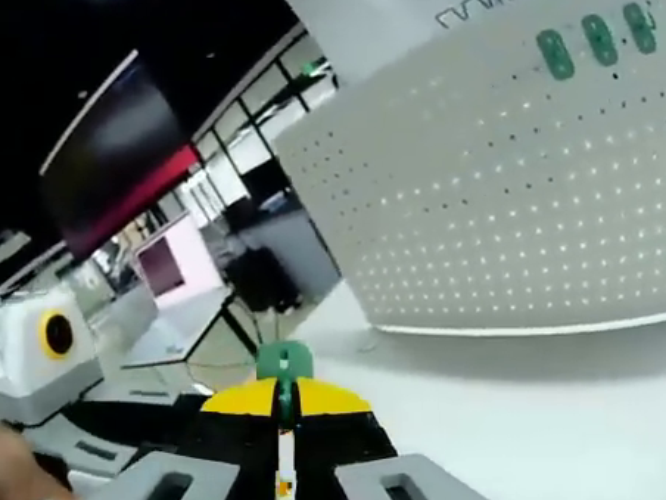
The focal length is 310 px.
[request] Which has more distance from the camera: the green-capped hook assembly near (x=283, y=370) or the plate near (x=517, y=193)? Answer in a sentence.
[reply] Comparing how far the plate near (x=517, y=193) and the green-capped hook assembly near (x=283, y=370) are from the camera, the farther is the plate.
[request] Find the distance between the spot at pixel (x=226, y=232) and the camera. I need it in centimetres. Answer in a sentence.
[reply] From the viewpoint of this photo, the spot at pixel (x=226, y=232) is 318.2 centimetres away.
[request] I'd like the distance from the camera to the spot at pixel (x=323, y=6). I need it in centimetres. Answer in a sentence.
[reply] Along the camera's viewing axis, the spot at pixel (x=323, y=6) is 221.0 centimetres out.
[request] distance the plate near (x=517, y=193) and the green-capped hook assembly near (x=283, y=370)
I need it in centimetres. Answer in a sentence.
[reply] The straight-line distance between the plate near (x=517, y=193) and the green-capped hook assembly near (x=283, y=370) is 28.6 centimetres.
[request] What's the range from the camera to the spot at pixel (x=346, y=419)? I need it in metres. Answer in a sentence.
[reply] The spot at pixel (x=346, y=419) has a depth from the camera of 0.080 metres.
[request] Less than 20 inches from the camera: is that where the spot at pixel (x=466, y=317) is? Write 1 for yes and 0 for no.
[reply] 1
